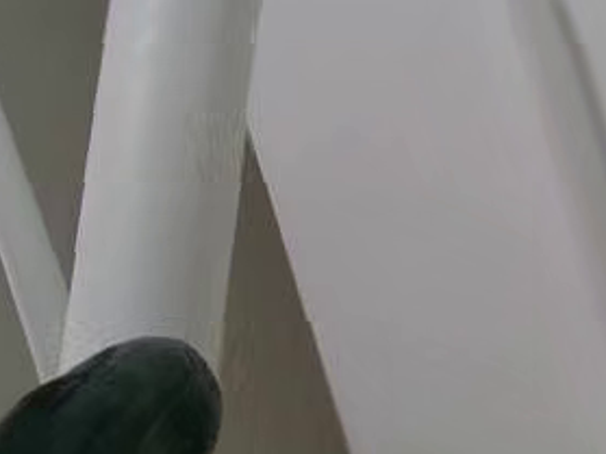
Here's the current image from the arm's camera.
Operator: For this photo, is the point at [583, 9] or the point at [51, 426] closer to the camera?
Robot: the point at [51, 426]
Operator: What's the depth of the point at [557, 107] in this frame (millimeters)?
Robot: 533 millimeters
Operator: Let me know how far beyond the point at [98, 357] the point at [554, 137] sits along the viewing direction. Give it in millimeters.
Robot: 436 millimeters
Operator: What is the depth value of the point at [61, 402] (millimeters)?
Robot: 81 millimeters
